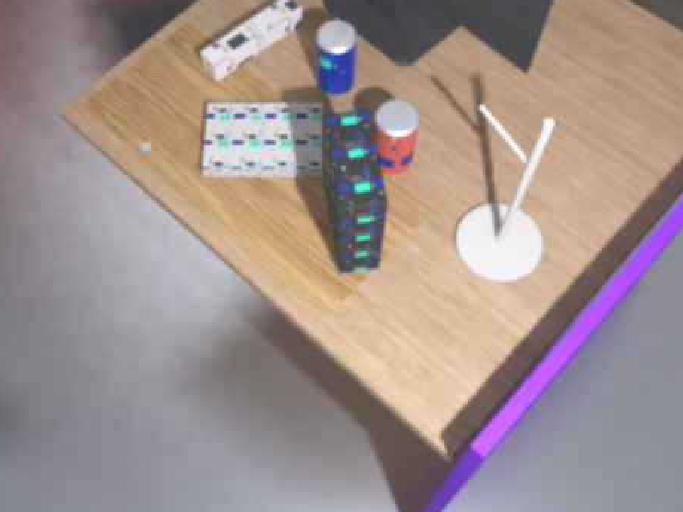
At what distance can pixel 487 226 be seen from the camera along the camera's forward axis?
1304 millimetres

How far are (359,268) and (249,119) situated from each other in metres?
0.319

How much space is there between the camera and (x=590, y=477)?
1847 millimetres

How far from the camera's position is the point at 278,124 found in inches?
53.79

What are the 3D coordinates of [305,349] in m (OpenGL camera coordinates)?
(-0.085, -0.219, -1.954)

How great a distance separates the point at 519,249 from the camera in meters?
1.288

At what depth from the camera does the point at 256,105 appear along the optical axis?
1.381m

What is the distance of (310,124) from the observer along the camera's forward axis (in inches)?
53.83

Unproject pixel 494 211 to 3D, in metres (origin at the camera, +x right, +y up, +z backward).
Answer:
(0.236, 0.070, -1.316)

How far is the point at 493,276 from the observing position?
1.268 metres

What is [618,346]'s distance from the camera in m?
1.976

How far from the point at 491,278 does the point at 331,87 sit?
0.417 m

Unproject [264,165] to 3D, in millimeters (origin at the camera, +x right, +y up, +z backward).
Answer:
(-124, 146, -1332)

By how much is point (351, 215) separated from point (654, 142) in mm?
581

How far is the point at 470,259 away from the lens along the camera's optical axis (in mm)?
1279
